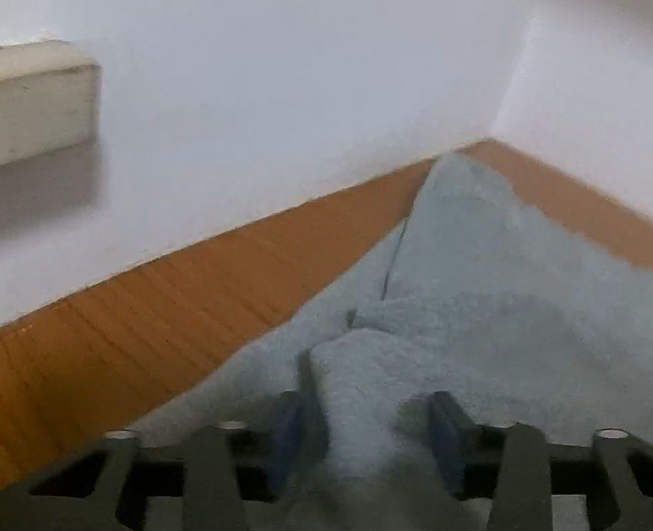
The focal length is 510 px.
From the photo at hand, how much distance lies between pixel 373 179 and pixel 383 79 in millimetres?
75

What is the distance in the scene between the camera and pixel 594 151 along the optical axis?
1.654 feet

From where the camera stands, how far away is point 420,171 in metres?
0.403

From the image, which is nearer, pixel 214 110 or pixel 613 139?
pixel 214 110

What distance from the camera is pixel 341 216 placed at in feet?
1.011

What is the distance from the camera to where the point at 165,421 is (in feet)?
0.499

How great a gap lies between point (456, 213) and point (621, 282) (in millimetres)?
121

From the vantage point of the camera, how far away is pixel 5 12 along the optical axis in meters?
0.131

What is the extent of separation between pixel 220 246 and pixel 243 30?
0.109 meters

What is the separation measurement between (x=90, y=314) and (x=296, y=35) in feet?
0.586

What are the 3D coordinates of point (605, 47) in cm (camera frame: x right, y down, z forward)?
(30.1, -24.2, 45.3)

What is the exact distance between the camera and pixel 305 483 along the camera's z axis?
0.147 meters

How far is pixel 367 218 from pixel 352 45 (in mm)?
112

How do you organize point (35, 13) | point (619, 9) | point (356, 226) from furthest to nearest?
point (619, 9) → point (356, 226) → point (35, 13)

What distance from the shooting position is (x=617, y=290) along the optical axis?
0.280 metres

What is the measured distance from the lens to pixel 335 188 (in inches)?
13.98

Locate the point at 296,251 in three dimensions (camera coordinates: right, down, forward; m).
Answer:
(-0.016, -0.007, 0.261)

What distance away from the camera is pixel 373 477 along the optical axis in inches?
5.95

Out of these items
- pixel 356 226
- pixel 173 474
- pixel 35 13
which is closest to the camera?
pixel 173 474

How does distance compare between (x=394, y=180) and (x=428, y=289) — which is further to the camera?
(x=394, y=180)

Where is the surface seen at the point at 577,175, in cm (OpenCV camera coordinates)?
(28.8, -10.6, 52.5)

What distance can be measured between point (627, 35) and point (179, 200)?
0.490m

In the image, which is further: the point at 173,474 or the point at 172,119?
the point at 172,119
